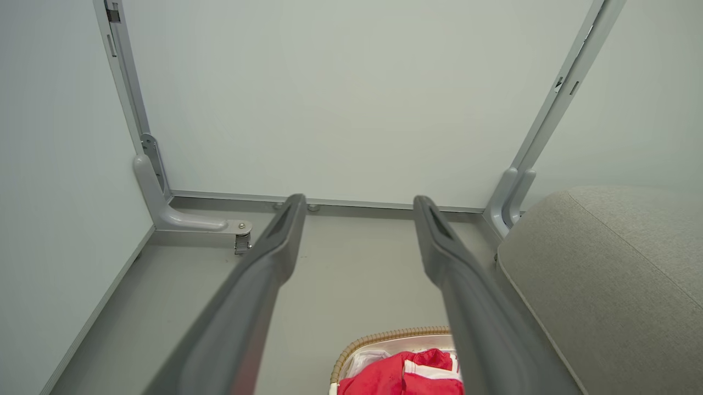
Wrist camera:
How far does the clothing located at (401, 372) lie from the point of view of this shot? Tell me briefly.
38.8 cm.

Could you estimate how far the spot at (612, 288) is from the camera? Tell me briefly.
About 39.0 cm from the camera.

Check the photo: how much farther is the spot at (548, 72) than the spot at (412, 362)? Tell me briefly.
It's 24.4 cm deeper.

